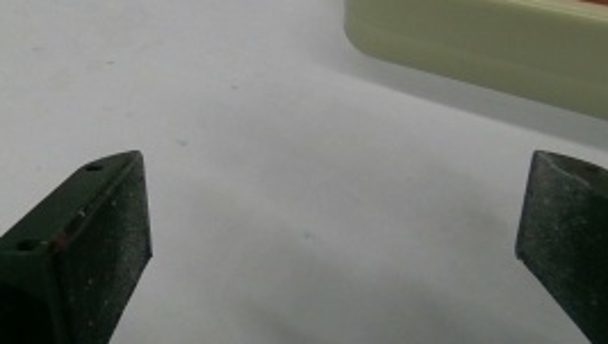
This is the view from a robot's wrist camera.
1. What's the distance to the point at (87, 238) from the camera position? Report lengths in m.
0.073 metres
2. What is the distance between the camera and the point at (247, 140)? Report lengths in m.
0.158 metres
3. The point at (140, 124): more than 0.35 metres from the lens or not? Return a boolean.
false
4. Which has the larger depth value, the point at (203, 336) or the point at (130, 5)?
the point at (130, 5)
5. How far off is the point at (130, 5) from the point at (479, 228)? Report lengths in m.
0.162 metres
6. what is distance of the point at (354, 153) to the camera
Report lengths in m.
0.150 metres
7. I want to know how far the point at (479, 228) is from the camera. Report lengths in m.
0.133 metres
